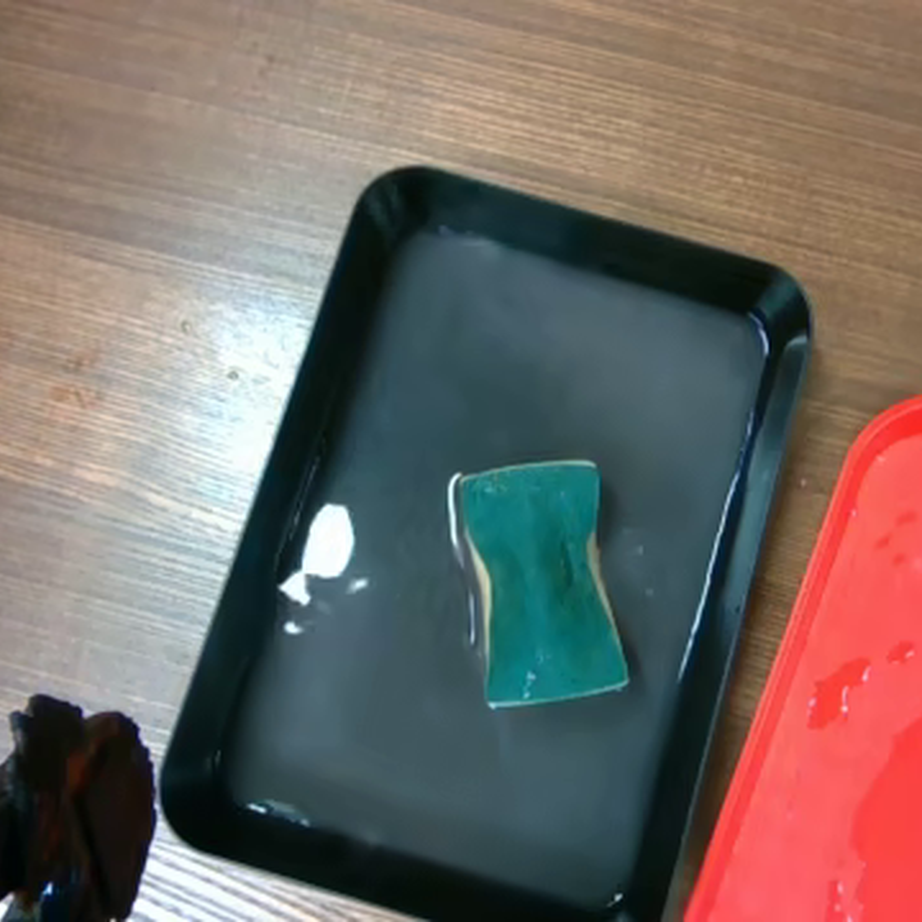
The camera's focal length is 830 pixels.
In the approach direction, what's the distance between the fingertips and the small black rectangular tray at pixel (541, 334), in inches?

About 10.9 in.

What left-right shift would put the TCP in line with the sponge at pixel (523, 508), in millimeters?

Around 15 mm left.

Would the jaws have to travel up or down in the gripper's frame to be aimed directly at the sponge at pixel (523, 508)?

To aim directly at the sponge at pixel (523, 508), the end effector must shift, in its own frame, down.

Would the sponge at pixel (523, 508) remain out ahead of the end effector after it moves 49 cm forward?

no

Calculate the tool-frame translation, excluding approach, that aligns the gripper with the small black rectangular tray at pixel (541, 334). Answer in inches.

Move the gripper 0.4 in left and 1.4 in down.

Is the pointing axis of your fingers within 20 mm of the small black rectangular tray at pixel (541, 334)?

no

